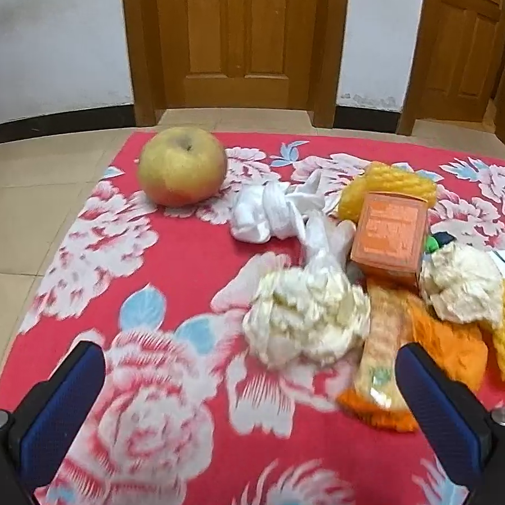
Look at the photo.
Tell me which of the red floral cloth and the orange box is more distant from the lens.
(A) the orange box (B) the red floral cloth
(A)
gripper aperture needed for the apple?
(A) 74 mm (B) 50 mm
(A)
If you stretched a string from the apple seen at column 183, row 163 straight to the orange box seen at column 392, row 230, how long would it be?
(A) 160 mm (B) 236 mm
(A)
